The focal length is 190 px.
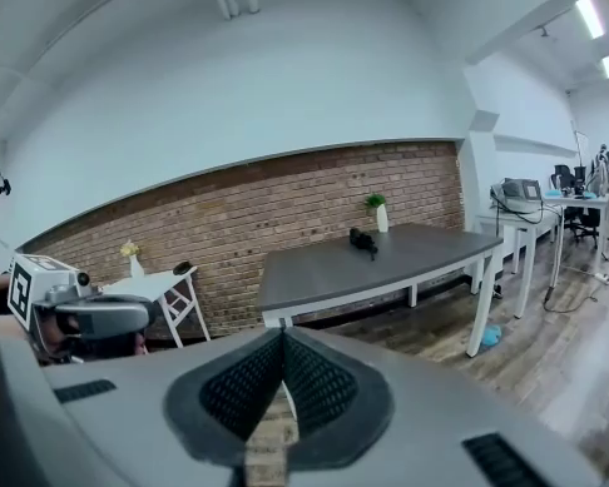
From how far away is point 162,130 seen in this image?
1015mm

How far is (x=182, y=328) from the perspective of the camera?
1414 millimetres

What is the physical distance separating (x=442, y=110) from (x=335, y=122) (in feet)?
3.568

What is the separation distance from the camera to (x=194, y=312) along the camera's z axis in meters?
1.368

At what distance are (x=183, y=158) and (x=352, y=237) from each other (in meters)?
1.270

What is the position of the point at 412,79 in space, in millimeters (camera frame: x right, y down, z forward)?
(979, -1394, 1208)

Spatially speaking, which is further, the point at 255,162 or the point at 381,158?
the point at 381,158

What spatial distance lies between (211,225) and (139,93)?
4.217 ft

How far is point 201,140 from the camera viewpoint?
1.079 m

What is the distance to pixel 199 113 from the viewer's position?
1.038m

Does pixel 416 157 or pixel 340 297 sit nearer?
pixel 340 297

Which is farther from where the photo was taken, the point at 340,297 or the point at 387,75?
the point at 387,75

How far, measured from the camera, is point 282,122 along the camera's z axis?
1139 millimetres

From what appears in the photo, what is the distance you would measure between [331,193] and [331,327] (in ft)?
3.740

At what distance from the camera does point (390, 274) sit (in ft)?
2.258

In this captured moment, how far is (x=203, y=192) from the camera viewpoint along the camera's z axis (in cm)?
127.3

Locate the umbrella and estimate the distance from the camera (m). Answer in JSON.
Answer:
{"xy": [362, 240], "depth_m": 1.068}

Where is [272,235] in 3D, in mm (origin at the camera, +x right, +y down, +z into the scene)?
(-239, -56, 1398)
